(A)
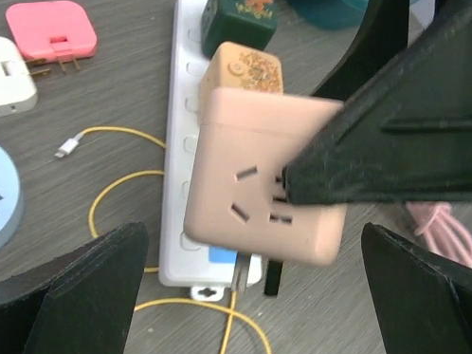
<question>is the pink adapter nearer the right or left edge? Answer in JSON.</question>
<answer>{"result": "left"}</answer>
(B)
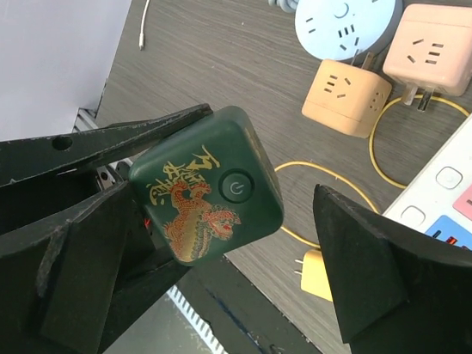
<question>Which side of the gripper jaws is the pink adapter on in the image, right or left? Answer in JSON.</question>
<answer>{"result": "right"}</answer>
